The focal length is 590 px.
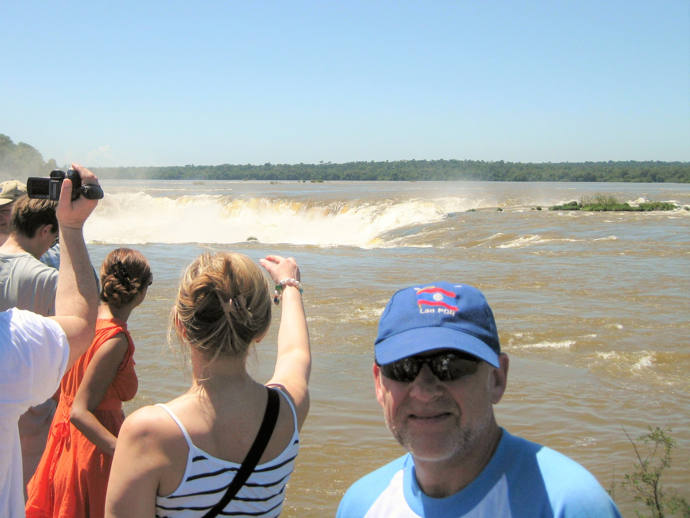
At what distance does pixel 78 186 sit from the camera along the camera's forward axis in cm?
222

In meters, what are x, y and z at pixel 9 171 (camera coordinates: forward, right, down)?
(67.93, -38.37, -10.03)

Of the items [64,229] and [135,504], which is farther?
[64,229]

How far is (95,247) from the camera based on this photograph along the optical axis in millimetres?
21763

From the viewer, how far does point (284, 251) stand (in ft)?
67.6

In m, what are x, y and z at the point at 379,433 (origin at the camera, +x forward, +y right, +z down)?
(5.48, 0.32, 1.61)

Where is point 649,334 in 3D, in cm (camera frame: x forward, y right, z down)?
(891, 457, 113)

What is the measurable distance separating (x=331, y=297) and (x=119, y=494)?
10378 mm

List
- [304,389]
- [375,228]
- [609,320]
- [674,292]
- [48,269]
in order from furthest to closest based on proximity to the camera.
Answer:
1. [375,228]
2. [674,292]
3. [609,320]
4. [48,269]
5. [304,389]

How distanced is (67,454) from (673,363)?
24.5 ft

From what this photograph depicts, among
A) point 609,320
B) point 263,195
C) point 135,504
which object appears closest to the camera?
point 135,504

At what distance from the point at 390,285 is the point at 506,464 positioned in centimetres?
1162

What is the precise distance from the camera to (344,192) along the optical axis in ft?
166

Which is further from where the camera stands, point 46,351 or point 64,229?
point 64,229

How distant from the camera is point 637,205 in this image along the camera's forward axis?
32911 millimetres

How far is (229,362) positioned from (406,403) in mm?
599

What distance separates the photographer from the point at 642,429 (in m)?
5.51

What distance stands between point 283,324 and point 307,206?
1296 inches

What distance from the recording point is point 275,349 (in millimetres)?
8500

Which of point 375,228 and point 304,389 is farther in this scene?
point 375,228

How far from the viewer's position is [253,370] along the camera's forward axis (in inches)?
92.0

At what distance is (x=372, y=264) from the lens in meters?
16.8

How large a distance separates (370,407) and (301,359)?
4.17 meters
